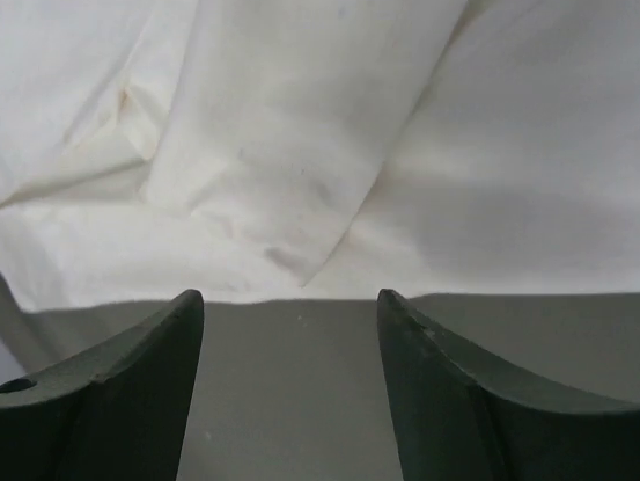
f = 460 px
- Please tell me the depth of pixel (101, 131) as seen from the camera. (Unit: millimeters) No need to be exact.
- 265 mm
- What's the depth to pixel (12, 7), in millimeters? No need to be exact.
- 255 mm
- How far is it from pixel (413, 44) over to pixel (346, 65), in millimeters? No need to be exact.
- 26 mm
- i need the depth for pixel (543, 322)
(Unit: millimeters) No need to be exact.
- 179 mm
- I'd like the distance from the camera to pixel (413, 44). (Unit: millimeters) No need to be exact.
- 147 mm
